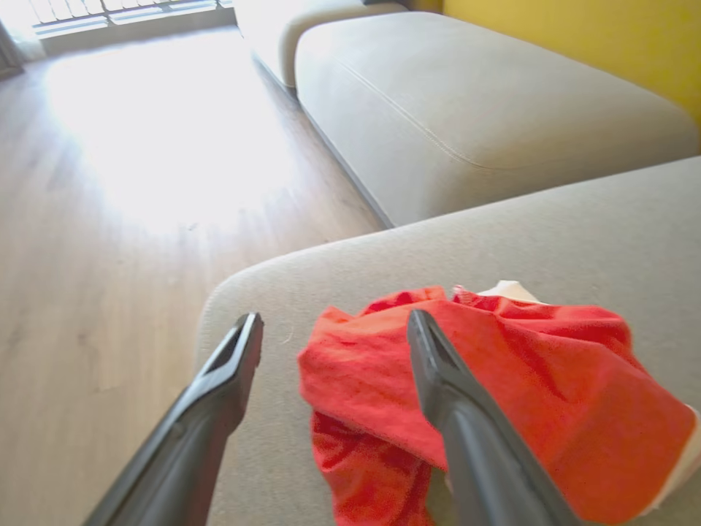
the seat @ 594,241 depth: 42.5 centimeters
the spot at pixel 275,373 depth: 31.8 centimeters
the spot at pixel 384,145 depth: 80.4 centimeters
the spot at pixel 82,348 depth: 73.4 centimeters
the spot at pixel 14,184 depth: 120.9 centimeters
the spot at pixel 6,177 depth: 124.7 centimeters
